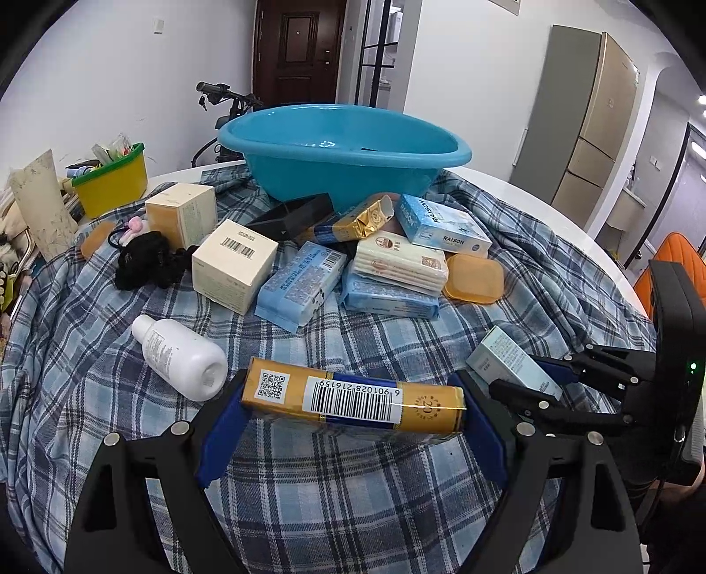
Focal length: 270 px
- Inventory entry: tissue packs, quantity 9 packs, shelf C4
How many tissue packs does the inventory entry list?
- The entry lists 9 packs of tissues.
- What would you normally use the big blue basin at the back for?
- Holding water for washing
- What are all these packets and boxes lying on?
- They are lying on a rumpled blue plaid cloth spread over a table.
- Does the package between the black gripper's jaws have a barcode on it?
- Yes, it does.
- Depth of the gold carton at [353, 400] from the viewer?
- 9cm from the camera.
